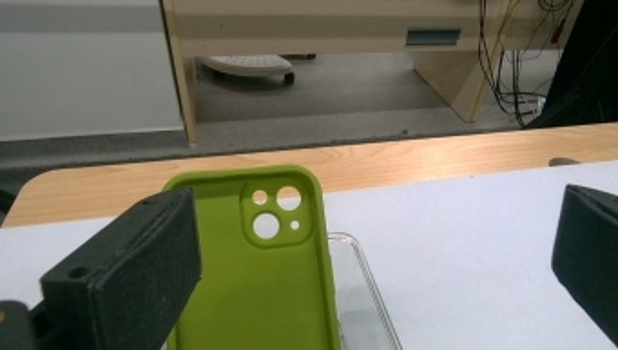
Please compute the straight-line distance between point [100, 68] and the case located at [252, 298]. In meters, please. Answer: 1.27
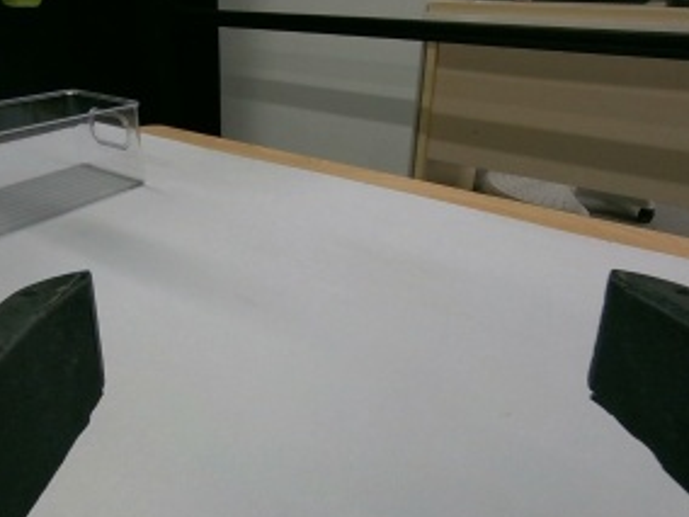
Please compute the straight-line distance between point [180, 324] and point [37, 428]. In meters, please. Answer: 0.22
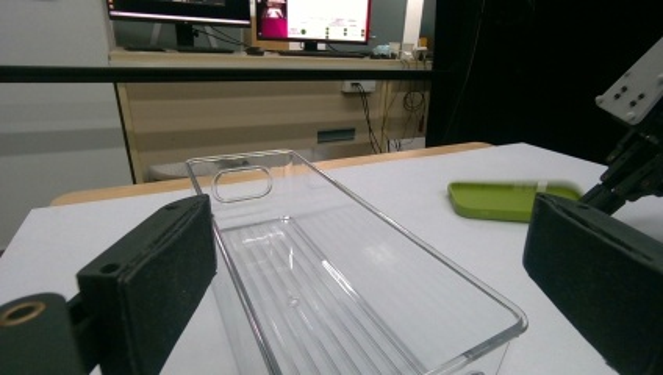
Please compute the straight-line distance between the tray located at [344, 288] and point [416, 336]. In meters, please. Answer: 0.07
